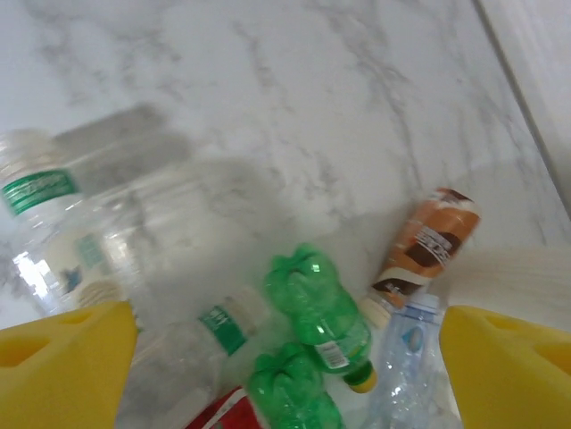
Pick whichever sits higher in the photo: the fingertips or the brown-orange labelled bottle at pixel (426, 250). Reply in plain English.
The brown-orange labelled bottle at pixel (426, 250) is higher in the photo.
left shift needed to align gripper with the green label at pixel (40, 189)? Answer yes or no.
Yes
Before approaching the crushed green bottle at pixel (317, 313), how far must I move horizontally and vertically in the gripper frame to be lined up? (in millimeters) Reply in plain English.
Aligning the claw with the crushed green bottle at pixel (317, 313) in the end effector's frame takes 23 millimeters right and 140 millimeters down.
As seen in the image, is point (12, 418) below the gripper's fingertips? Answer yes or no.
Yes.
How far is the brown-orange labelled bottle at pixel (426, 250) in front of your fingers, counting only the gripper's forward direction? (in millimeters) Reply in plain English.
Looking down the gripper's axis, the fingertips are behind the brown-orange labelled bottle at pixel (426, 250) by 217 millimeters.
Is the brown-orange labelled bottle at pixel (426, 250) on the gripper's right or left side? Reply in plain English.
To grasp the brown-orange labelled bottle at pixel (426, 250), the jaws have to slide right.
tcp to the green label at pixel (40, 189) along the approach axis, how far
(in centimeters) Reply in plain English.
The approach-axis offset between the TCP and the green label at pixel (40, 189) is 12 centimeters.
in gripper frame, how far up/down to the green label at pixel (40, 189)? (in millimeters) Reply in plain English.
The TCP, moving up or down in gripper coordinates to center on the green label at pixel (40, 189), needs to go 21 millimeters down.
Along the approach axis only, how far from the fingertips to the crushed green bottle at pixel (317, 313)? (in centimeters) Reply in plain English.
The along-axis distance from the fingertips to the crushed green bottle at pixel (317, 313) works out to 14 centimeters.
